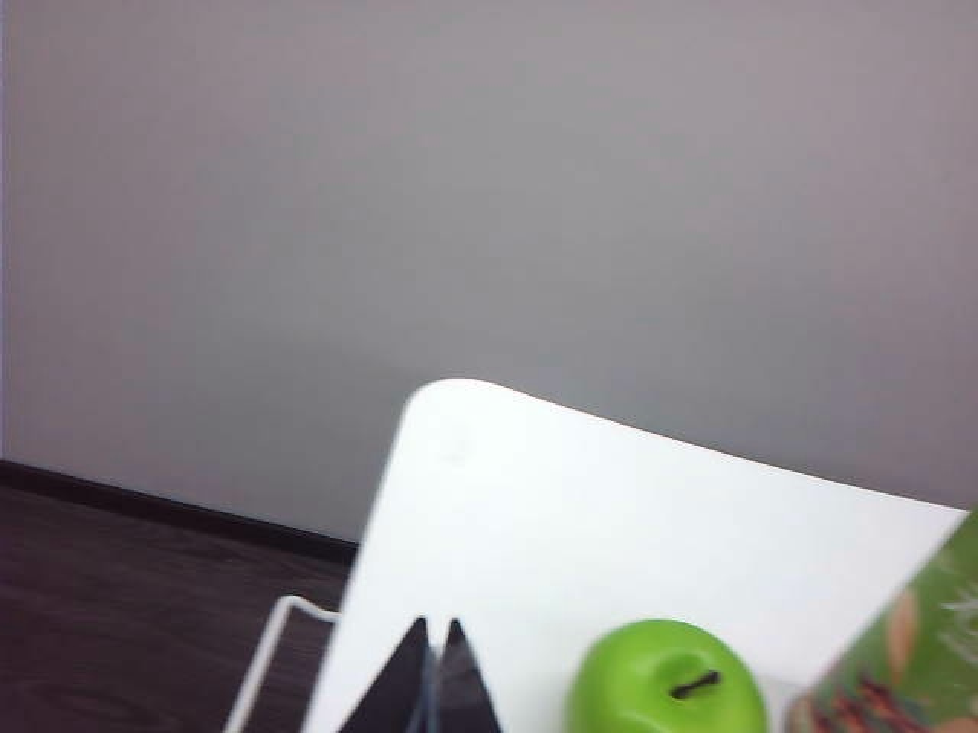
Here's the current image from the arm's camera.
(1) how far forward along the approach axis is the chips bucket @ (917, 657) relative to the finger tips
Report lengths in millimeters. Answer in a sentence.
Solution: The forward offset of the chips bucket @ (917, 657) from the gripper's fingertips along the gripper's pointing direction is 115 mm.
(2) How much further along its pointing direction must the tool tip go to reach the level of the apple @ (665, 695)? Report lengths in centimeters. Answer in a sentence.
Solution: Measured along the approach axis, the fingertips are short of the apple @ (665, 695) by 11.0 cm.
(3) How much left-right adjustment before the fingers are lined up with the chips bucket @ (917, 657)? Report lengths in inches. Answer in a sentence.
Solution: The horizontal offset in the image from the tool tip to the chips bucket @ (917, 657) is 6.6 in to the right.
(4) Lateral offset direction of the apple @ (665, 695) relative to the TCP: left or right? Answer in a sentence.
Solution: Aligning the TCP with the apple @ (665, 695) requires a shift to the right.
